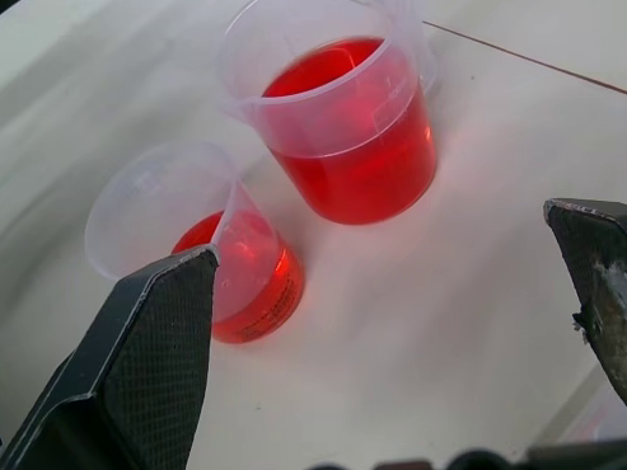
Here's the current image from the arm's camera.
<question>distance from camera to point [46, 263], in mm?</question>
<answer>355 millimetres.</answer>
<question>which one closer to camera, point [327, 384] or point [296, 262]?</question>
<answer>Point [327, 384].</answer>
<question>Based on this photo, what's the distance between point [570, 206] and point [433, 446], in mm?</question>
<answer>147 millimetres.</answer>
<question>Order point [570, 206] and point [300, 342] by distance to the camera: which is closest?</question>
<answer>Point [570, 206].</answer>
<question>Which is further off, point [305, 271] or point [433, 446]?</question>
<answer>Point [305, 271].</answer>
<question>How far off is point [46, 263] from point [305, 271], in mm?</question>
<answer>204 millimetres.</answer>
